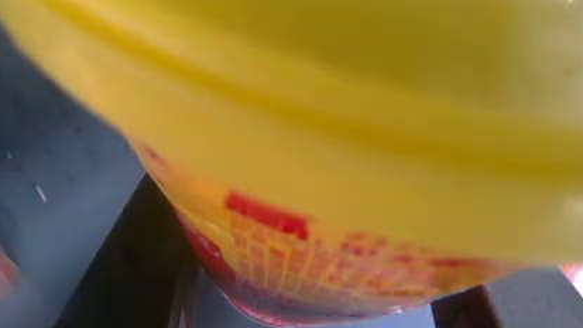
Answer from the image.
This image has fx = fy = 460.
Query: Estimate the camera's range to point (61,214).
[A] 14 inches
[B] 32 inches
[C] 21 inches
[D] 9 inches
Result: A
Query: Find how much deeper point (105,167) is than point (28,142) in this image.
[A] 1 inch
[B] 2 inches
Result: B
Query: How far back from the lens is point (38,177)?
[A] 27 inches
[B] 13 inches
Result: B
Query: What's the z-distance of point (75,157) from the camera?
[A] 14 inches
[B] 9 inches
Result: A
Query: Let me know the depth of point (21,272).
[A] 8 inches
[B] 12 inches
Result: B
